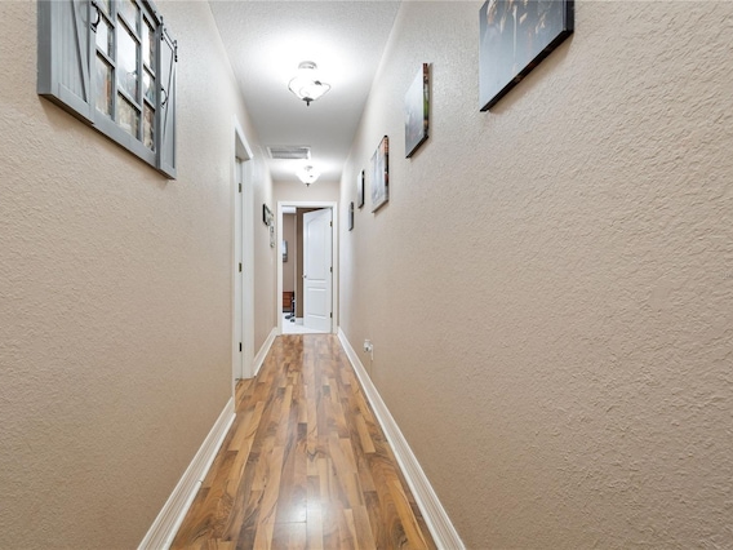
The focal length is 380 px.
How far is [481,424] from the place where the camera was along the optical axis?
1138 millimetres

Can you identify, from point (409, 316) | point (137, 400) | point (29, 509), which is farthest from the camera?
point (409, 316)

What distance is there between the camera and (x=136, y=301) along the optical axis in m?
1.17

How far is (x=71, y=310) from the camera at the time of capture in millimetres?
842

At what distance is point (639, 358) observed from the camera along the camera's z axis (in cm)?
60

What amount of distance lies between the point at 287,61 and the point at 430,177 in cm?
168

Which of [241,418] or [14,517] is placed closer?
[14,517]

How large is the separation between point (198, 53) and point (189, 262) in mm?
1083

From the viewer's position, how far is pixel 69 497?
82cm

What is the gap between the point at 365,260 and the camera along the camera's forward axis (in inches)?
134

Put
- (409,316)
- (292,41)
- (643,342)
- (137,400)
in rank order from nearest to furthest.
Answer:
(643,342), (137,400), (409,316), (292,41)

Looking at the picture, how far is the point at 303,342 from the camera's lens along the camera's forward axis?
17.7 ft

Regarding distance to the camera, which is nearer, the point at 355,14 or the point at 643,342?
the point at 643,342

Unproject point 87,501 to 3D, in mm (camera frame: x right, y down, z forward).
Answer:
(-682, 552, 891)

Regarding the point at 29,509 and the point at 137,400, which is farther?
the point at 137,400

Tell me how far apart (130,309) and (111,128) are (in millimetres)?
523

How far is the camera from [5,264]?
654 mm

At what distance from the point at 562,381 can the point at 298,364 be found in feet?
12.0

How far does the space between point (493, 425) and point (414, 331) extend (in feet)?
2.71

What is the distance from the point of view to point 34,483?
2.36ft

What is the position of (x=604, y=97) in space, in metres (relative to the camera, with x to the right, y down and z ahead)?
(0.41, -0.31, 0.67)

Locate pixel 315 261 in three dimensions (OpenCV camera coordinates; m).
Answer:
(-0.89, -0.24, 6.50)

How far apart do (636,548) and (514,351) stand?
0.43 metres
